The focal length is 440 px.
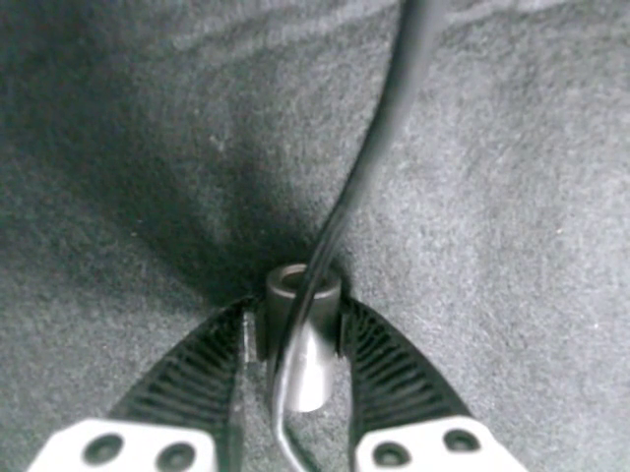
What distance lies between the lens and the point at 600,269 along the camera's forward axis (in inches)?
4.24

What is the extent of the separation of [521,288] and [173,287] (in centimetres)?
8.7

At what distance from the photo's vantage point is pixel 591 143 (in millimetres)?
95

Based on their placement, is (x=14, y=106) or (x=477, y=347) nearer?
(x=14, y=106)

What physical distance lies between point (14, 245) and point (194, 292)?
4.4cm

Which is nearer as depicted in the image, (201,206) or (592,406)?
(201,206)

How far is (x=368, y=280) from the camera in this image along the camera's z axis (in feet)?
0.36

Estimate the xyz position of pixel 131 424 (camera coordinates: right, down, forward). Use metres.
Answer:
(-0.032, 0.031, 0.074)

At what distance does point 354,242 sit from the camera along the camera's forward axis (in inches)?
4.17

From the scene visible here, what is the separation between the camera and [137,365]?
12.3 cm

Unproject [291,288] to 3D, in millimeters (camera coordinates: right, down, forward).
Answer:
(-8, 13, 108)

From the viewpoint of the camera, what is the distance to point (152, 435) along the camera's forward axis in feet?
0.24

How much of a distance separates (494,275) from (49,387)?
0.411 ft

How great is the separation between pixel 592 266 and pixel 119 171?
113 mm

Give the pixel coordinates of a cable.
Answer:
(394, 98)

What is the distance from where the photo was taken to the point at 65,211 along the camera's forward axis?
0.344ft

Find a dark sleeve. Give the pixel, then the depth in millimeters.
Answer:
(287, 304), 106 millimeters

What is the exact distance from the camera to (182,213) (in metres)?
0.10

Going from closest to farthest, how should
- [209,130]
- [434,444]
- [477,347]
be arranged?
[434,444]
[209,130]
[477,347]
